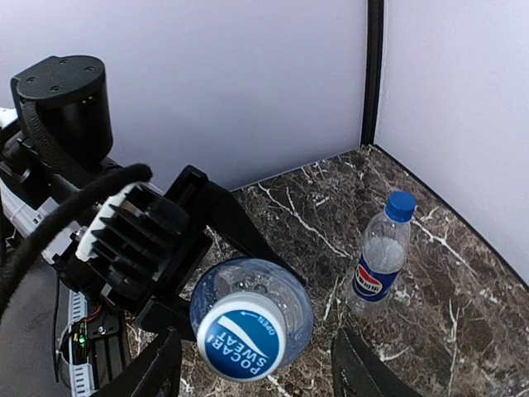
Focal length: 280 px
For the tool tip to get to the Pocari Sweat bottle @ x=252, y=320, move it 0.2 cm left, 1.7 cm up and 0.3 cm back.
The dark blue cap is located 22.5 cm from the end effector's fingertips.
